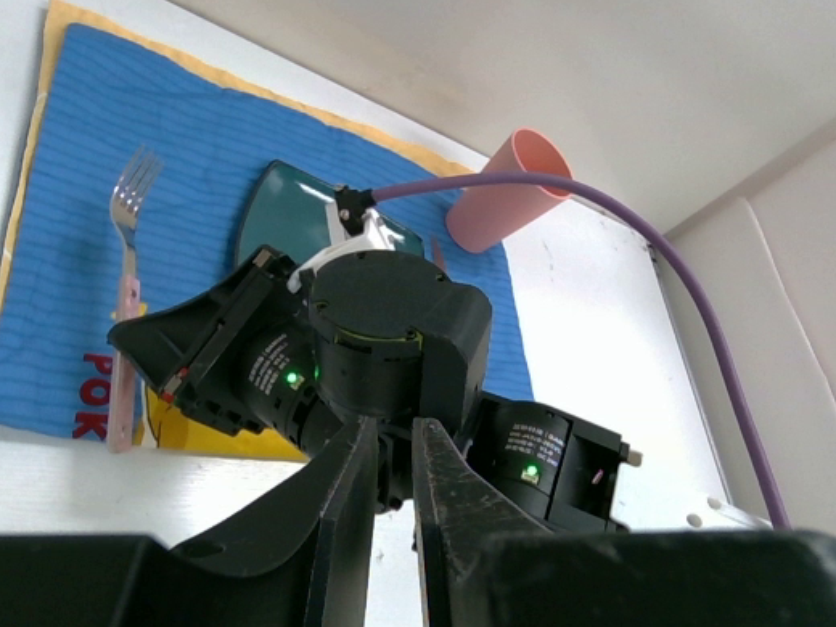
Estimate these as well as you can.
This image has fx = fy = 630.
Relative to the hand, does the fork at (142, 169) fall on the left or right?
left

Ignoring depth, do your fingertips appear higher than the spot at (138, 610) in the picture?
yes

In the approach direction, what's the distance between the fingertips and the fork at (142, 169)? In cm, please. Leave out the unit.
30.9

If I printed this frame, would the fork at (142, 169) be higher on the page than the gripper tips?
yes

